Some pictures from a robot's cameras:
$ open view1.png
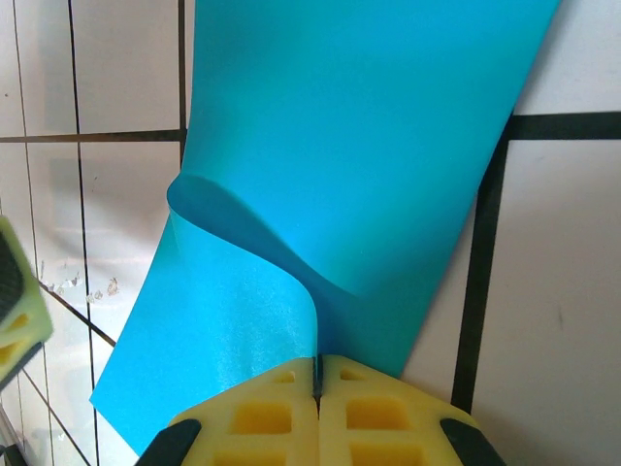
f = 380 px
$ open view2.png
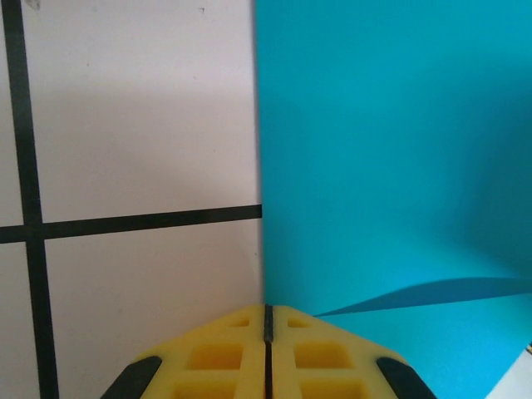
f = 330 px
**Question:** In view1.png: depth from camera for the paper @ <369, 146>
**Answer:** 3.1 in

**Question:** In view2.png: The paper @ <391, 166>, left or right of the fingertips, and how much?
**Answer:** right: 1.7 in

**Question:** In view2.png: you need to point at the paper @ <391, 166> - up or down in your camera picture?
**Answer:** up

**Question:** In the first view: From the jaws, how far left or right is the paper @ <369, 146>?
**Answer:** right: 0.4 in

